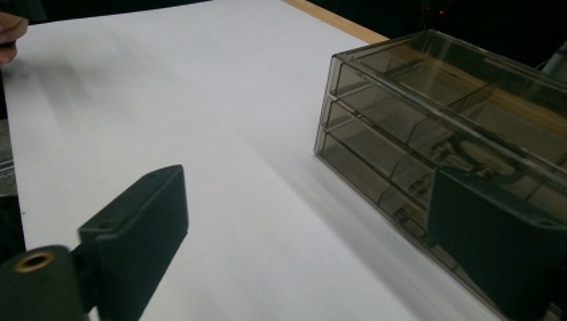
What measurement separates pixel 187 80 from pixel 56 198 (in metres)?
0.21

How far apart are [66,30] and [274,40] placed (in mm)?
344

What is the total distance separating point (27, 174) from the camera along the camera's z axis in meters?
0.25

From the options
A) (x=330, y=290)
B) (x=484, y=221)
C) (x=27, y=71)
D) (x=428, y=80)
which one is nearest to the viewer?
(x=484, y=221)

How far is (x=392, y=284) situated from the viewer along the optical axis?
203mm

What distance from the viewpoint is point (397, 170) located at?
8.45 inches

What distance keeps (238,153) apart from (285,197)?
7.1 cm

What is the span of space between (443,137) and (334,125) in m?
0.09

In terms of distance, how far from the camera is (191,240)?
0.22m

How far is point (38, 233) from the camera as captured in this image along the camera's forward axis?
0.704 ft

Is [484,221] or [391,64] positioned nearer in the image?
[484,221]

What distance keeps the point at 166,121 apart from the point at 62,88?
152 millimetres

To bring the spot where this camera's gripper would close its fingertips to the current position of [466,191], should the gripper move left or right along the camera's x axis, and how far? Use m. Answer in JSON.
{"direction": "right", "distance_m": 0.042}

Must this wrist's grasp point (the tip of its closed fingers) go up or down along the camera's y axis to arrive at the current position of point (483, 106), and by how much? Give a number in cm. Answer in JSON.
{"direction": "up", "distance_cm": 5.6}

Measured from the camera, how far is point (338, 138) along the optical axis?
0.26m

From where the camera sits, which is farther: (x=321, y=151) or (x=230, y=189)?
(x=321, y=151)

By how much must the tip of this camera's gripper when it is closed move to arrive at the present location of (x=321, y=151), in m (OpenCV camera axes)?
(0.029, -0.015, 0.171)

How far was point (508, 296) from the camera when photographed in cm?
6.8

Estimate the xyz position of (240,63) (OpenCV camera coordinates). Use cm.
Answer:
(-6.3, -14.2, 42.6)

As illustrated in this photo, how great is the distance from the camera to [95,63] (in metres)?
0.40

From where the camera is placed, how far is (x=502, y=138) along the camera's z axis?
0.16 meters

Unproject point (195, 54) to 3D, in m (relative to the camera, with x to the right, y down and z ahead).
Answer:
(-0.132, -0.161, 0.439)

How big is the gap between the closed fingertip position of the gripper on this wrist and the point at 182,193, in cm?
4.6

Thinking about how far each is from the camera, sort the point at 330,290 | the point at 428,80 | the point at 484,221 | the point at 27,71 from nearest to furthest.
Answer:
1. the point at 484,221
2. the point at 330,290
3. the point at 428,80
4. the point at 27,71

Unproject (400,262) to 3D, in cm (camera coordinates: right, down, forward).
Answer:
(8.7, 7.6, 21.5)

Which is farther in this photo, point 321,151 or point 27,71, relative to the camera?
point 27,71

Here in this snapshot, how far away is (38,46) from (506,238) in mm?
582
